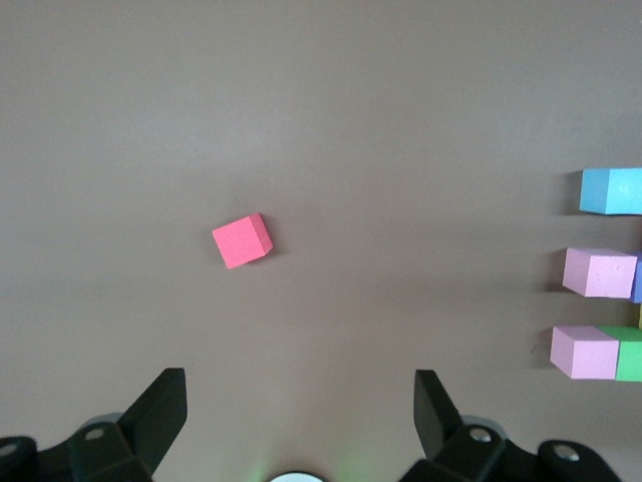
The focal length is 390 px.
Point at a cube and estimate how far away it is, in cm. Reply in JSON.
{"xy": [612, 191], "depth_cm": 51.7}
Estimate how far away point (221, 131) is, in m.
0.590
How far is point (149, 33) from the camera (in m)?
0.570
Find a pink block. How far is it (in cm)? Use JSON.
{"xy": [244, 241], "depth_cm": 56.0}
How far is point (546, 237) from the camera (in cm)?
59.3
